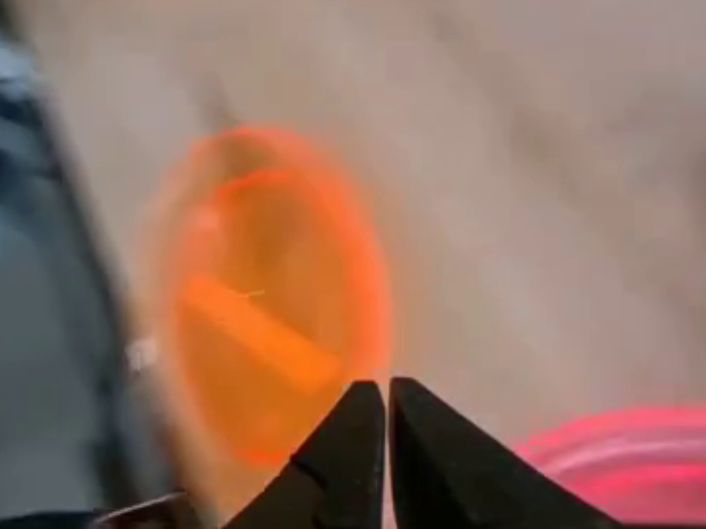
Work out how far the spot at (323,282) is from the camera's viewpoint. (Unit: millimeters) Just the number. 245
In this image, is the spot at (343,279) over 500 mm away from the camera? nope
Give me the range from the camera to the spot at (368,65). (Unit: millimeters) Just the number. 232
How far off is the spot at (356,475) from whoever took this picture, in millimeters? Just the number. 69
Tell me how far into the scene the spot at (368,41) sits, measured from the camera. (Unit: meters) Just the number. 0.232
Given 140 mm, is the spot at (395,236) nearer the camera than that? nope
